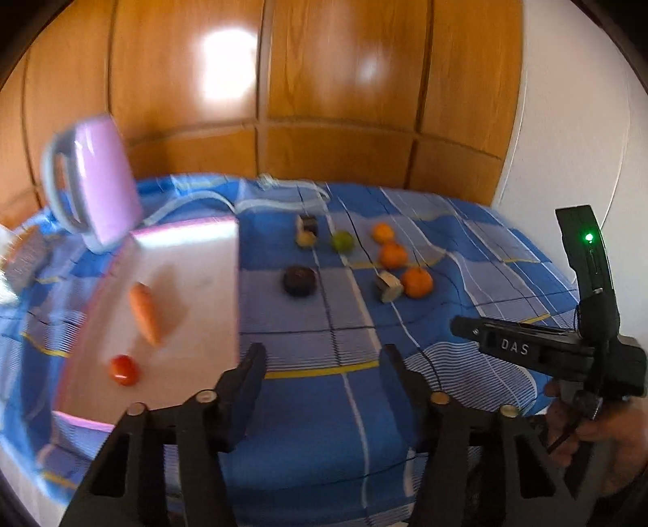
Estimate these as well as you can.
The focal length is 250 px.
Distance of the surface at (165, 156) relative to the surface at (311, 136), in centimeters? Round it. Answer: approx. 35 cm
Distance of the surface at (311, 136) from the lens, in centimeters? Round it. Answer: approx. 50 cm
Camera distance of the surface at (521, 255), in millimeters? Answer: approx. 432 mm
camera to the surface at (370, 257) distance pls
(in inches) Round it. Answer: approx. 14 in
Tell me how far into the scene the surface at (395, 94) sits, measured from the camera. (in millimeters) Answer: approx. 447 mm
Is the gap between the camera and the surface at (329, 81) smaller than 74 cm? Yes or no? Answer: yes
